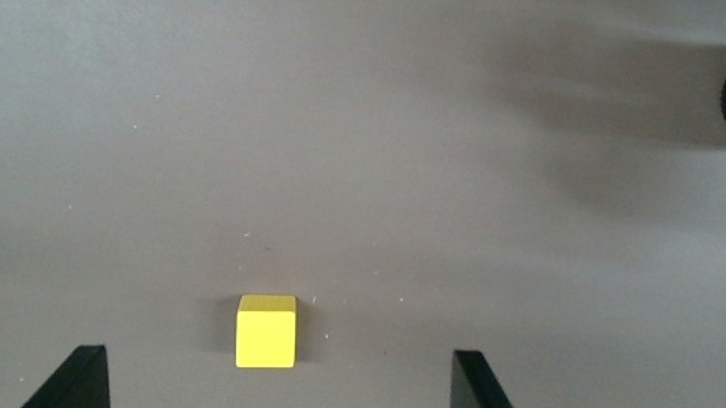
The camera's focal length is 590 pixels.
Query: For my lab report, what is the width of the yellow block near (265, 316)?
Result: 50 millimeters
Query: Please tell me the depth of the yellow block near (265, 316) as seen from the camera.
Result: 491 millimeters
